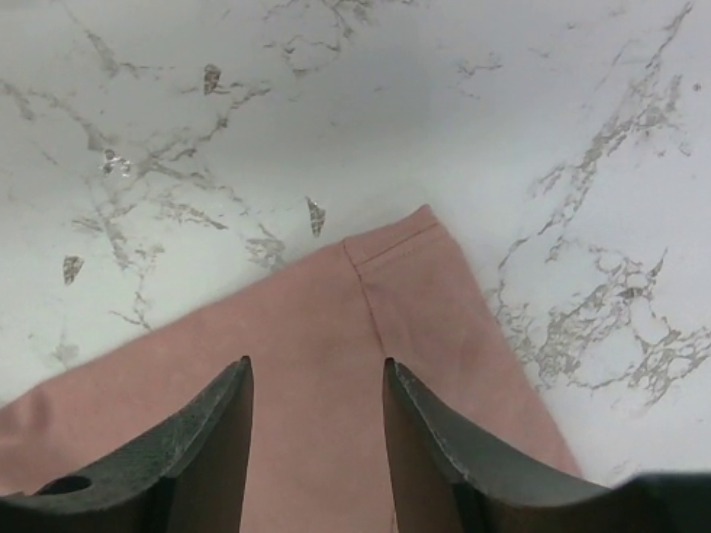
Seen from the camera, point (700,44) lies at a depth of 246 millimetres.
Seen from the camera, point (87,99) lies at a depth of 198 millimetres.
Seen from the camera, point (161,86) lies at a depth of 203 millimetres.
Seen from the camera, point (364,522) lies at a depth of 226 millimetres.
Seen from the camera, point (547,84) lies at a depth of 233 millimetres.
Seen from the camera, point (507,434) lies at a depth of 238 millimetres.
